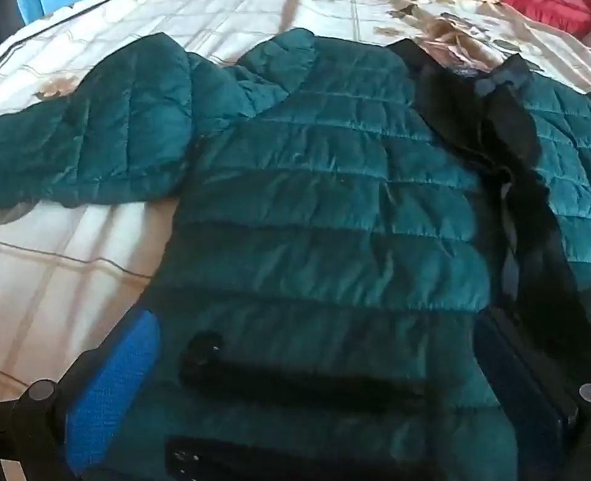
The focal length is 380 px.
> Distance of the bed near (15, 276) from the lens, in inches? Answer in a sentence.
It's about 9.0 in away.
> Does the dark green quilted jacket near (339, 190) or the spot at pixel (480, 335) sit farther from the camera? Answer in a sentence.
My answer is the dark green quilted jacket near (339, 190).
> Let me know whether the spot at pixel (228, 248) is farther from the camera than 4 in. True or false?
True.
